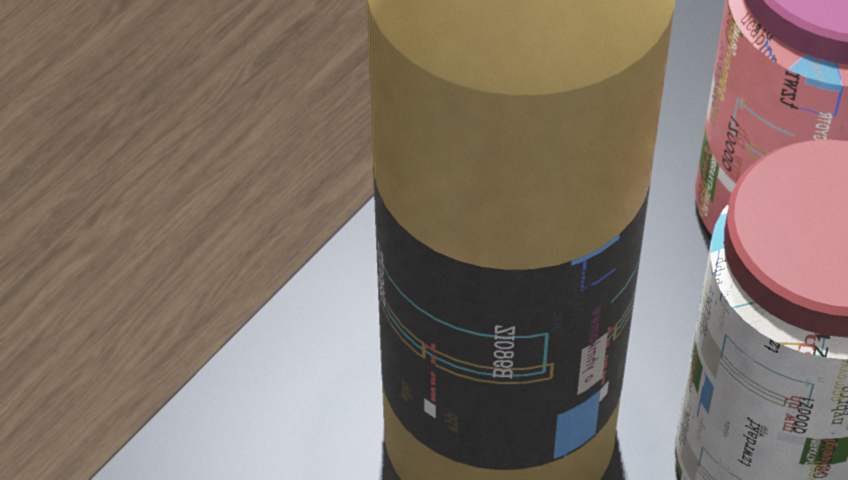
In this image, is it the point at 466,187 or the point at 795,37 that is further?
the point at 795,37

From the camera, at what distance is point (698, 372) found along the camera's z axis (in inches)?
25.54

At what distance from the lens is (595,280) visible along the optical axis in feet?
1.94

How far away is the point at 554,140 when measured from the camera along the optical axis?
52.8 centimetres

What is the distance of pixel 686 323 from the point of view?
751 millimetres

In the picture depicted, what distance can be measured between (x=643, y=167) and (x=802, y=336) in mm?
76

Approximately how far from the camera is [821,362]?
1.938ft

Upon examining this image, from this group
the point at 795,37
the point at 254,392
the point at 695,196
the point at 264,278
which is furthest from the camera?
the point at 264,278

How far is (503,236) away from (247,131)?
4.696 feet

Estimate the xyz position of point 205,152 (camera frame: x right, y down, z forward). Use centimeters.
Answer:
(-22.5, -9.0, 195.5)

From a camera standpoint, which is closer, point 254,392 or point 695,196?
point 254,392

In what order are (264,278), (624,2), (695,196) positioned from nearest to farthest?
(624,2)
(695,196)
(264,278)

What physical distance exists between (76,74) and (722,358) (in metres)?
1.49

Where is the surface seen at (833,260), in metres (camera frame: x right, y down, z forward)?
(0.126, 0.006, 0.586)

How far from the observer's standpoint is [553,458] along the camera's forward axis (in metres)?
0.66

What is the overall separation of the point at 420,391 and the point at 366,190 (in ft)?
4.21

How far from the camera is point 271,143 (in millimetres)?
1962

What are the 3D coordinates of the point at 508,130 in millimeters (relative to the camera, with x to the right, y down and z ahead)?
(23, -30, 523)

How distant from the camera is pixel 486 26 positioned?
1.659ft

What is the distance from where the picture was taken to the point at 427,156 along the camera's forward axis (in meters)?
0.55

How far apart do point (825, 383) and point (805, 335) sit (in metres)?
0.02

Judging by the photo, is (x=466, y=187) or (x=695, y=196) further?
(x=695, y=196)

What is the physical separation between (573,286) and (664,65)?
79 millimetres
